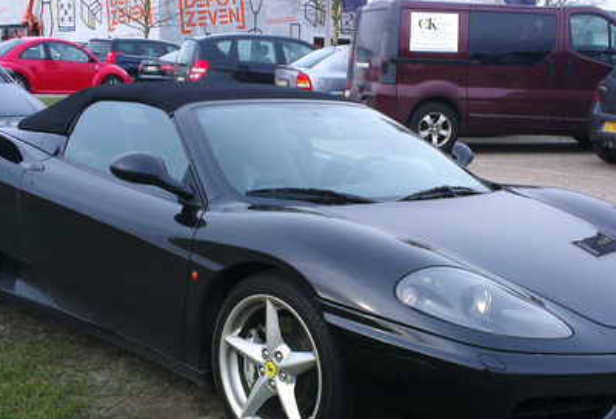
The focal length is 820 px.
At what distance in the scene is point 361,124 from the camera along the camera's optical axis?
381 centimetres

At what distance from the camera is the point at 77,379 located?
334 cm

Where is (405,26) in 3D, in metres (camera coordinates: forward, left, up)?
(10.78, -1.28, 2.38)

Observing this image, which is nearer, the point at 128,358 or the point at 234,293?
the point at 234,293

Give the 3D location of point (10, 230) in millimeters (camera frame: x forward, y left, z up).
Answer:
(3803, 1355, -96)

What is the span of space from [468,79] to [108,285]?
8.58 meters

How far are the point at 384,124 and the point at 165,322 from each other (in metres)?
1.55

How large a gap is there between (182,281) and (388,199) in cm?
86

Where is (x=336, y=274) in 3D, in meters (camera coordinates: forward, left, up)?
(2.48, -0.09, -0.20)

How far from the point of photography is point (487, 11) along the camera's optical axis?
434 inches

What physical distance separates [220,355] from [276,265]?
0.44 meters

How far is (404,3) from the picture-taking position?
10.8 metres

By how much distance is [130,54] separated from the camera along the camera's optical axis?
25230mm

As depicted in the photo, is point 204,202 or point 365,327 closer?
point 365,327

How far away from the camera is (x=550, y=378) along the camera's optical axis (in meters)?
2.23

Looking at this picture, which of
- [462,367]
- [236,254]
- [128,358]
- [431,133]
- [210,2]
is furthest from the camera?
[210,2]

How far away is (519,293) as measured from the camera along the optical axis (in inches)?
97.4

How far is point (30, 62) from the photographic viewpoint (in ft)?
61.5

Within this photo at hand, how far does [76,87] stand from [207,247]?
17500mm

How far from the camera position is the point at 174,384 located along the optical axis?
3326 millimetres

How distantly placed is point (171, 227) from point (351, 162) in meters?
0.84

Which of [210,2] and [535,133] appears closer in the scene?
[535,133]

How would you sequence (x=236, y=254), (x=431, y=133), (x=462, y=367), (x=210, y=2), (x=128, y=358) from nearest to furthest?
(x=462, y=367) → (x=236, y=254) → (x=128, y=358) → (x=431, y=133) → (x=210, y=2)
